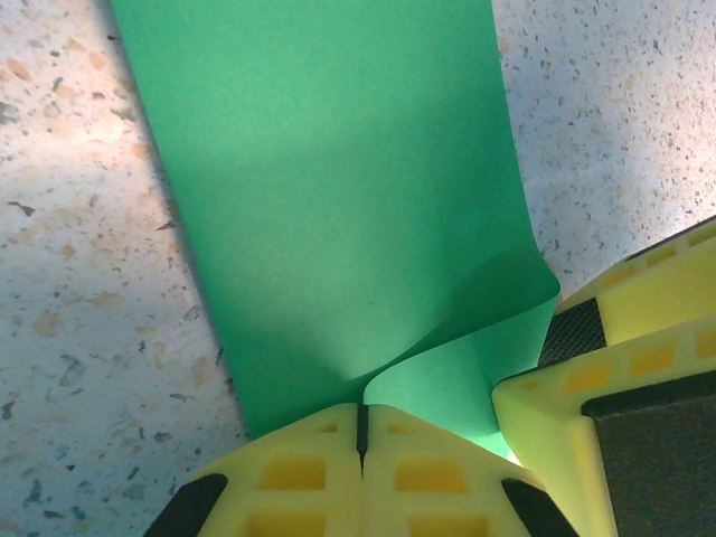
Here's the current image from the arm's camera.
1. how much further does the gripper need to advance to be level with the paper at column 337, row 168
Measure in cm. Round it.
3
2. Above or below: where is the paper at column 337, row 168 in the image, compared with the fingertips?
above
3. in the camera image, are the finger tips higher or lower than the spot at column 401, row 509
higher
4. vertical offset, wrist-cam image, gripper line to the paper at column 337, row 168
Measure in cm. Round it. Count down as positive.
-5
